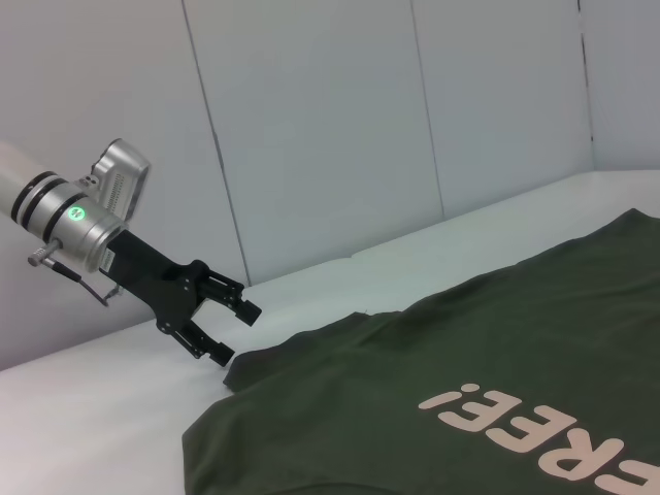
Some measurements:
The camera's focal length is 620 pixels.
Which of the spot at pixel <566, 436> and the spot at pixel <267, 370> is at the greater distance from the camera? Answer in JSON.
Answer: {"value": "spot at pixel <267, 370>"}
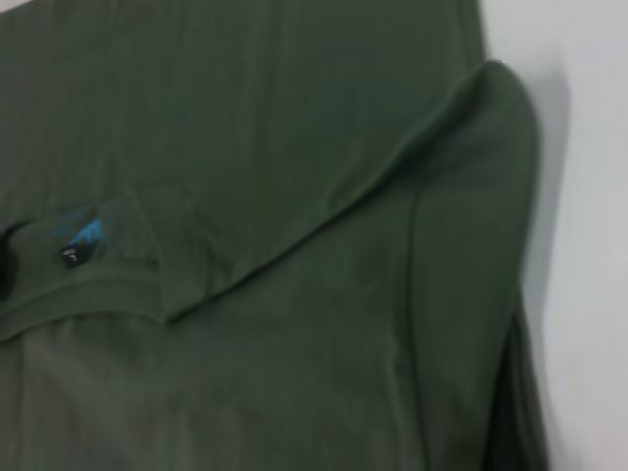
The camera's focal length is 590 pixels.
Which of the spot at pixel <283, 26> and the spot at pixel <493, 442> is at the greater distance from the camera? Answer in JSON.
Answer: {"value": "spot at pixel <283, 26>"}
